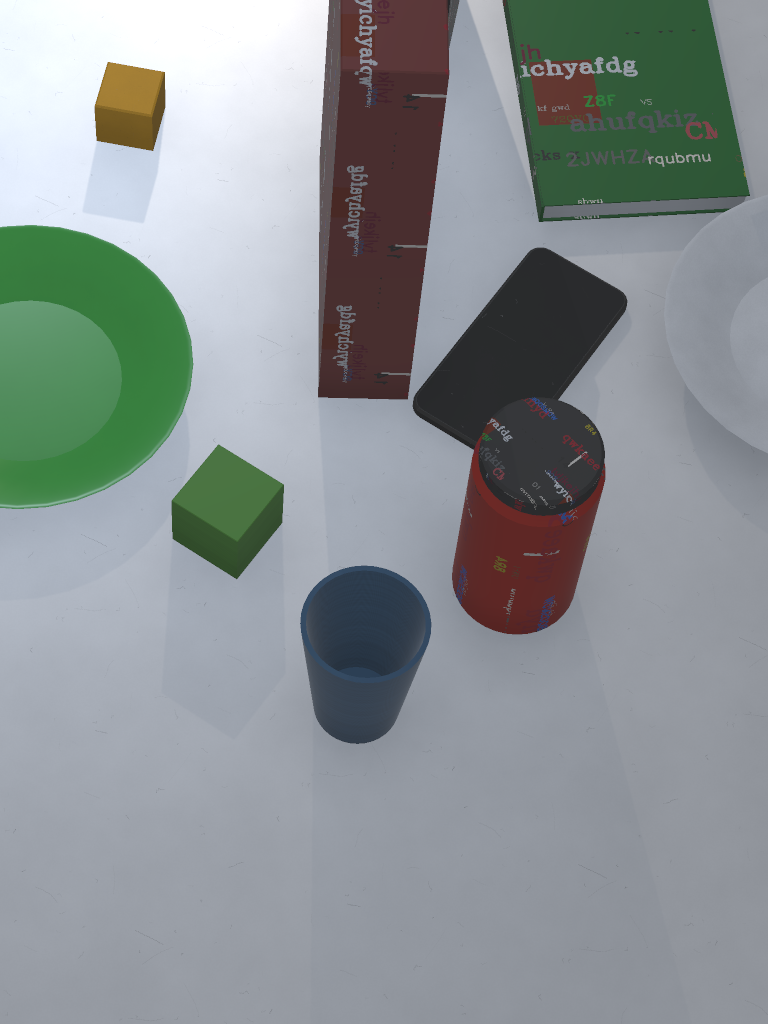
<question>Give me the depth of the surface at x=527, y=493.</question>
<answer>around 1.29m</answer>
<question>The phone at x=521, y=344 and the box at x=377, y=188: which is further from the camera?</question>
<answer>the phone</answer>
<question>Which is closer to where the photo was taken from, the block at x=130, y=106 or the surface at x=511, y=551?</question>
<answer>the surface at x=511, y=551</answer>
